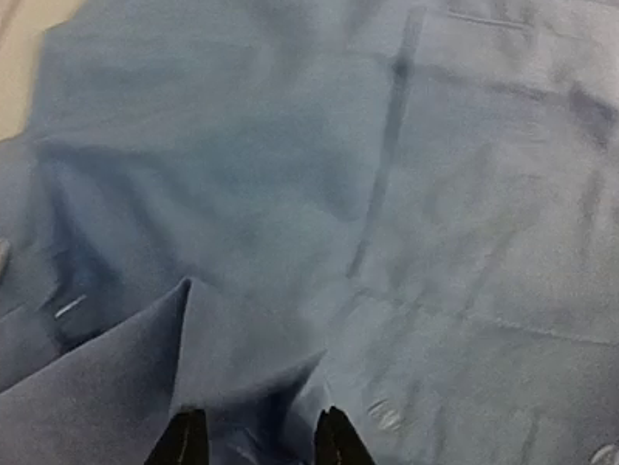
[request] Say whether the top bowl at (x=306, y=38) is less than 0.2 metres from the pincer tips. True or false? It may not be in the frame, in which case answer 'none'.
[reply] none
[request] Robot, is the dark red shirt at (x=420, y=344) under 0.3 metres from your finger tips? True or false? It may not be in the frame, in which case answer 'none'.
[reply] none
